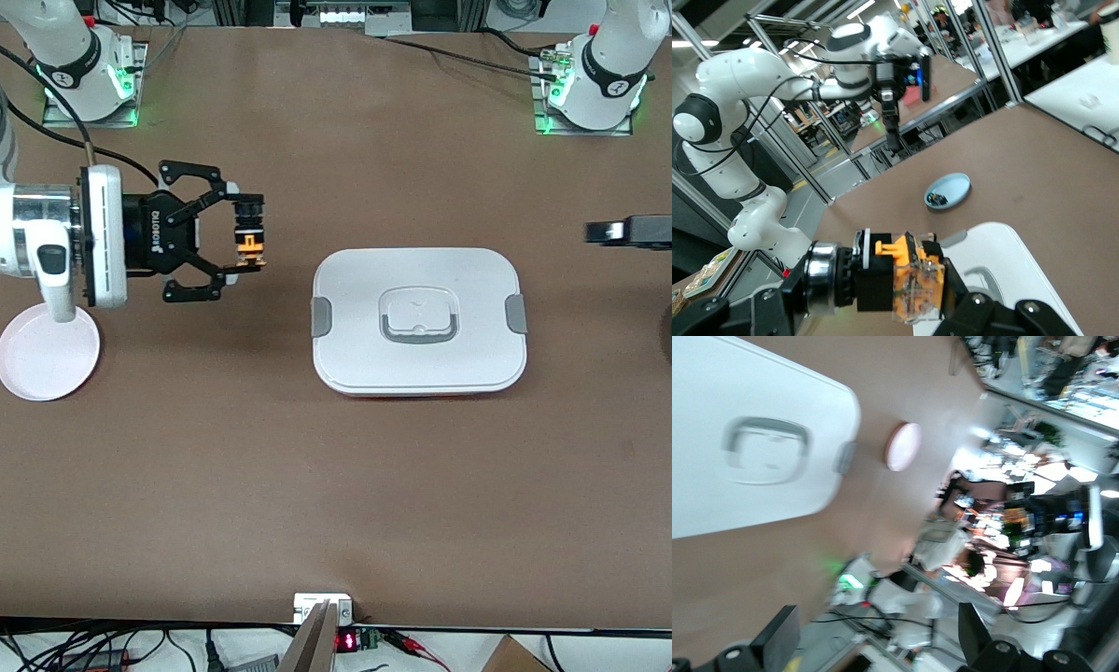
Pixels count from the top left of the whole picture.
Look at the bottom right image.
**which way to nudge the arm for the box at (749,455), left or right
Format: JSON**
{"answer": "left"}

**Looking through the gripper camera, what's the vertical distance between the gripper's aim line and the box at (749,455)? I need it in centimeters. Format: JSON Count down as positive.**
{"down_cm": -11.3}

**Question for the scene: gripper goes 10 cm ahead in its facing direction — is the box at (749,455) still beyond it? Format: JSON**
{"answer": true}

